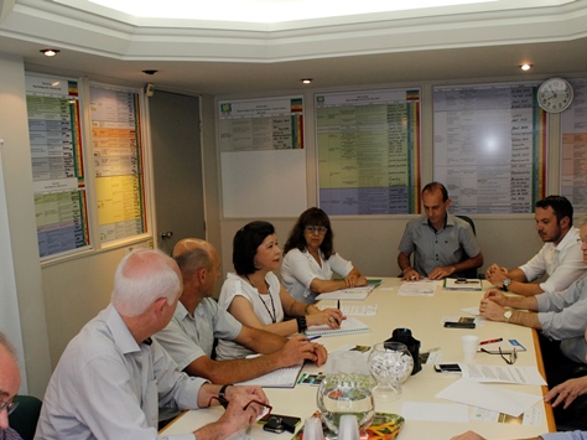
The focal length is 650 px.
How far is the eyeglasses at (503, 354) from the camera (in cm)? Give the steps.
Edge pixels: (479, 351), (517, 352)
Actual size across the line of sight ≈ 15.9 cm
Apparent size = sqrt((517 - 479)^2 + (352 - 351)^2) = 38 px
Depth = focal length * actual size / apparent size = 650 * 15.9 / 38 = 272.0 cm
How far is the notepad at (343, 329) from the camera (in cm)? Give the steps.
Edge pixels: (305, 332), (367, 325)
Actual size across the line of sight ≈ 30.9 cm
Apparent size = sqrt((367 - 305)^2 + (332 - 325)^2) = 62 px
Depth = focal length * actual size / apparent size = 650 * 30.9 / 62 = 324.0 cm
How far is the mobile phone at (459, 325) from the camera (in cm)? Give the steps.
Edge pixels: (443, 325), (476, 325)
Actual size across the line of sight ≈ 16.6 cm
Apparent size = 476 - 443 = 33 px
Depth = focal length * actual size / apparent size = 650 * 16.6 / 33 = 327.0 cm
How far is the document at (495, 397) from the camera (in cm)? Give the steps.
Edge pixels: (436, 395), (541, 398)
Actual size across the line of sight ≈ 37.0 cm
Apparent size = sqrt((541 - 436)^2 + (398 - 395)^2) = 105 px
Depth = focal length * actual size / apparent size = 650 * 37.0 / 105 = 229.0 cm
